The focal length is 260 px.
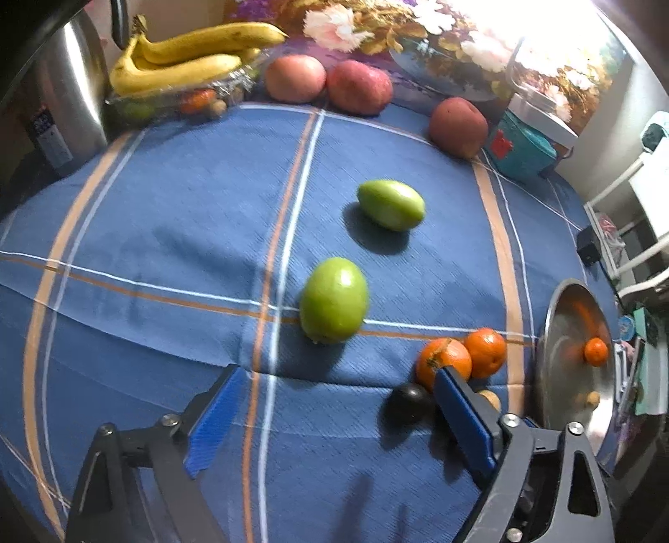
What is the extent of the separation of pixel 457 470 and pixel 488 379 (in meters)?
0.076

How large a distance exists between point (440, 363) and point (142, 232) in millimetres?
227

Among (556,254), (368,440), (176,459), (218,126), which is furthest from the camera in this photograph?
(556,254)

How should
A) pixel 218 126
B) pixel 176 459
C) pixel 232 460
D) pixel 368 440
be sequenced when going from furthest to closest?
pixel 218 126 → pixel 368 440 → pixel 232 460 → pixel 176 459

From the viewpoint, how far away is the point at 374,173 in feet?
0.696

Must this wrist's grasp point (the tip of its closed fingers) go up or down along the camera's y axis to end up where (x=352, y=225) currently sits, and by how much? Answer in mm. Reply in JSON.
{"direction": "up", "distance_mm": 87}

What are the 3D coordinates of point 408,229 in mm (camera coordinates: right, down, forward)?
(52, -49, 184)

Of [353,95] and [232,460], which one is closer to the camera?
[232,460]

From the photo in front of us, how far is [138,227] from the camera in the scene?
150mm

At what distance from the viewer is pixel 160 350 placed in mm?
130

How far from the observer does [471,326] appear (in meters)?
0.181

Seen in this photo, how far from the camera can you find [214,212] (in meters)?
0.168

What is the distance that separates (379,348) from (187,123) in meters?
0.291

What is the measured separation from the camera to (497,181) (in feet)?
0.866

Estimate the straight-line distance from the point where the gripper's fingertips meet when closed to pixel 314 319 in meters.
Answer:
0.025

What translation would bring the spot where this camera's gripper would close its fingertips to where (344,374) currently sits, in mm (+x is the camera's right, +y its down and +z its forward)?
(4, 14, 20)

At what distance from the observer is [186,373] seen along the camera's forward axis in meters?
0.130

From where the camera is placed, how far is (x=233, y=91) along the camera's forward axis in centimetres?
19.0

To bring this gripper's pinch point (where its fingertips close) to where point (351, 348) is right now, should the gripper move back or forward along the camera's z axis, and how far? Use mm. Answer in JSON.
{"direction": "forward", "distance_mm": 27}

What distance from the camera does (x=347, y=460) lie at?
13.3cm

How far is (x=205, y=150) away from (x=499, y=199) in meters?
0.323

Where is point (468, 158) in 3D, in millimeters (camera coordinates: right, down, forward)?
(158, -165, 252)

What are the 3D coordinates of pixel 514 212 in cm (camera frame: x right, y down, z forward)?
(21.7, -10.1, 25.0)

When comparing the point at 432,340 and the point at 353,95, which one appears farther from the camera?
the point at 353,95

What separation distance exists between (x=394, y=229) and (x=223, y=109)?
21.8cm

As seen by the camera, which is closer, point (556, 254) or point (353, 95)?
point (353, 95)

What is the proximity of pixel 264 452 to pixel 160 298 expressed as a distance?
117mm
